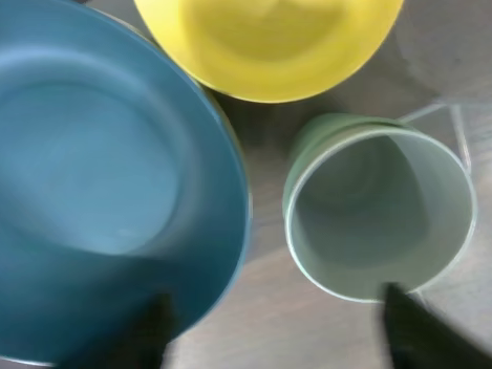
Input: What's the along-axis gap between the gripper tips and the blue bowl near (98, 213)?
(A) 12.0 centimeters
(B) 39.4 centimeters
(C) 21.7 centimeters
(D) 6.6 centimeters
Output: A
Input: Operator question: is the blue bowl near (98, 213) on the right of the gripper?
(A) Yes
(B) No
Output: B
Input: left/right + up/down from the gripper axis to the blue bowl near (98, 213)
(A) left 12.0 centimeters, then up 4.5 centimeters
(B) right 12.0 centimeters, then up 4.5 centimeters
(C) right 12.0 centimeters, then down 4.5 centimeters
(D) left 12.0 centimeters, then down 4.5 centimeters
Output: D
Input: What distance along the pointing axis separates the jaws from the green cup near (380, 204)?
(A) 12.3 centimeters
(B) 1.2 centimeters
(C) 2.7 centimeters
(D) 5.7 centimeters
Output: A
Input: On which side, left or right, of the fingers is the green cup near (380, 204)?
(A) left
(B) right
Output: B
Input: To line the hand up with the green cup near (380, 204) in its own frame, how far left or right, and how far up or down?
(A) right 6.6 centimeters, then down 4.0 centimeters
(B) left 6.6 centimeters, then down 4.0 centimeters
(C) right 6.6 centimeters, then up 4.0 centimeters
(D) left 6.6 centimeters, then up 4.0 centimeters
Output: A
